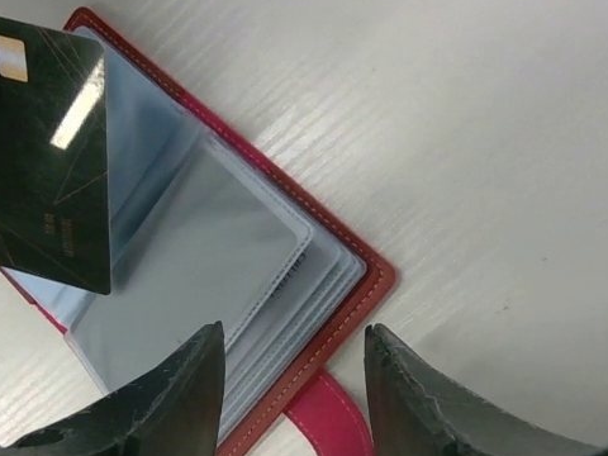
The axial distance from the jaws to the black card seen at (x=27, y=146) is 4.7 centimeters.
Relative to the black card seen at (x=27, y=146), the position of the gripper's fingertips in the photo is lower.
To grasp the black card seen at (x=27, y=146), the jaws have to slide left.
